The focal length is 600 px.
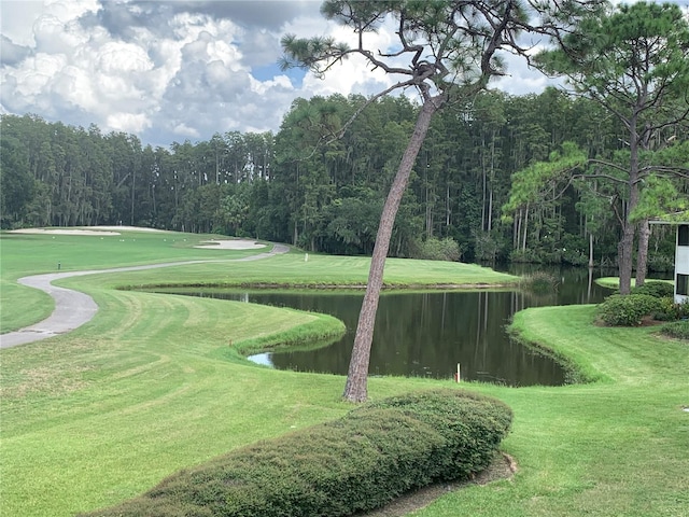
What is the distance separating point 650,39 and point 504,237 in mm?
53925

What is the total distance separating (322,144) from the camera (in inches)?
464

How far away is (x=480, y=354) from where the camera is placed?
21000 millimetres

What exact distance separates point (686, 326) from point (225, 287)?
2526 cm

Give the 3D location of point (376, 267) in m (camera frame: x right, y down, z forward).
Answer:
(0.60, 0.17, 11.28)

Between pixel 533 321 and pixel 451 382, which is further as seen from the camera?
pixel 533 321

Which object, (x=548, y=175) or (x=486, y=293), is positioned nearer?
(x=548, y=175)

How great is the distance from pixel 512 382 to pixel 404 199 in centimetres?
5628

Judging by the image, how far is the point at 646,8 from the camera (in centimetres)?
2212

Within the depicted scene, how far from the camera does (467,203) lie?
257 feet

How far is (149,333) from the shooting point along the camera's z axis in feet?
61.6

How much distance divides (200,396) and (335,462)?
6643mm

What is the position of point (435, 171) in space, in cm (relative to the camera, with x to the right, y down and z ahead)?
(1194, -1137, 7869)

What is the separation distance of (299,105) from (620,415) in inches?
311

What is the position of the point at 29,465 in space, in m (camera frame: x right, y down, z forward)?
(-3.57, 2.35, 6.80)

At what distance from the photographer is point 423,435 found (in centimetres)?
597

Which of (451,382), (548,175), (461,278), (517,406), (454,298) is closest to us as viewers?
(517,406)

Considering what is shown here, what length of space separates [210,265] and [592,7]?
1387 inches

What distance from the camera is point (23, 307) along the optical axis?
19938 millimetres

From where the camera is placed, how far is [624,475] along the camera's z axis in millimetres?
6402

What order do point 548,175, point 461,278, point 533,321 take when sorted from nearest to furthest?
point 548,175 → point 533,321 → point 461,278

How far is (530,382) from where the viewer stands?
17.1 meters
